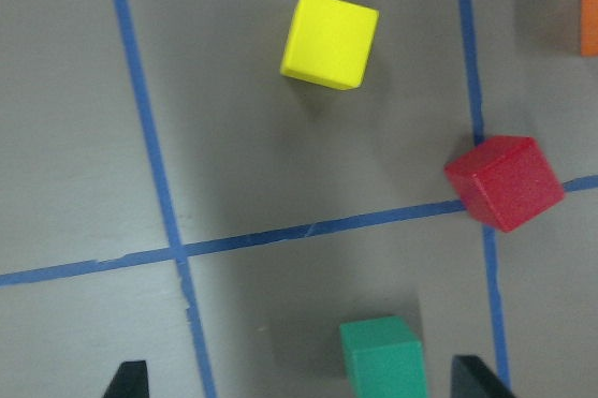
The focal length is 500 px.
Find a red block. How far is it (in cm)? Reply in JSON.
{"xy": [506, 182], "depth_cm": 33.2}
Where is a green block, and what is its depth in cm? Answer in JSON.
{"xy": [381, 350], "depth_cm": 34.7}
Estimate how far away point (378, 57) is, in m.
0.364
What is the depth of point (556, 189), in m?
0.334
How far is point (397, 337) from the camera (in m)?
0.357
